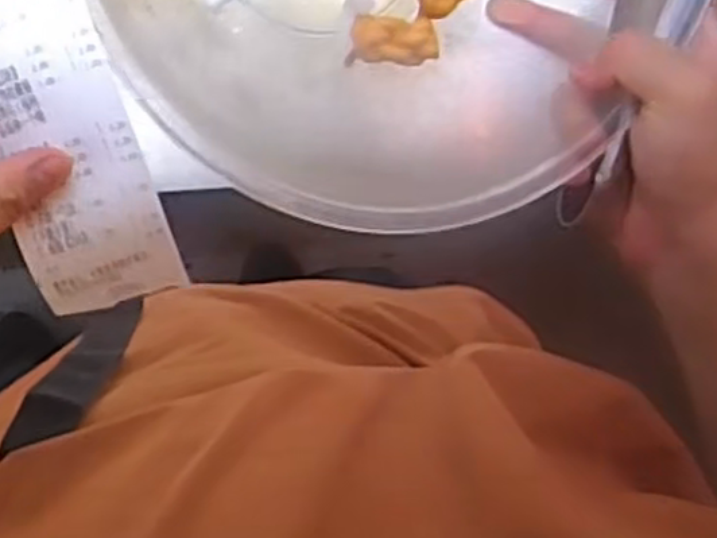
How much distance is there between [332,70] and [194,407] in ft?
0.623

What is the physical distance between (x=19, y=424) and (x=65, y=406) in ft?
0.078

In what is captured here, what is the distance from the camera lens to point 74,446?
426 millimetres

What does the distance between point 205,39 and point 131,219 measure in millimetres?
142

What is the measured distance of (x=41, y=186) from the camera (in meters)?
0.342

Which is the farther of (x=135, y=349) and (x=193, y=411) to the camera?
(x=135, y=349)

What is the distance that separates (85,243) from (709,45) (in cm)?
28.7

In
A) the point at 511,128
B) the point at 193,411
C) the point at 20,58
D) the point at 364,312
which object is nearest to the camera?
the point at 20,58

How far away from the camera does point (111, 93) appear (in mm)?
349

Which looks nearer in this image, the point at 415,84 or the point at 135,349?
the point at 415,84

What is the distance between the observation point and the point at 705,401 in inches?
19.43

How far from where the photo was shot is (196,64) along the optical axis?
45.8 centimetres

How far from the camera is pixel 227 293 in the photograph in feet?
2.123

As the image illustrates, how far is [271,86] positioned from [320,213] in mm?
104

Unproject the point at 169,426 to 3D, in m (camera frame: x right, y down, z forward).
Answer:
(-0.082, 0.068, 0.417)

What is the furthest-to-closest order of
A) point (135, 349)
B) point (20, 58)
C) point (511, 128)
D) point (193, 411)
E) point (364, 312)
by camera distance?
point (364, 312), point (135, 349), point (511, 128), point (193, 411), point (20, 58)

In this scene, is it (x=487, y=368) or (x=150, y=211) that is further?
(x=487, y=368)

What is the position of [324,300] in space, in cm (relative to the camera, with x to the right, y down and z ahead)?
(-2.5, 2.0, 65.3)

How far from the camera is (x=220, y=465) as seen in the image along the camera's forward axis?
0.378 m

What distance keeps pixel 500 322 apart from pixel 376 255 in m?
0.972

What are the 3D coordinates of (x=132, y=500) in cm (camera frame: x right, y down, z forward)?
(-8.9, 9.2, 37.8)

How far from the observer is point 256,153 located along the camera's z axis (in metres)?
0.449

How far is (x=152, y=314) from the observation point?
2.064 ft
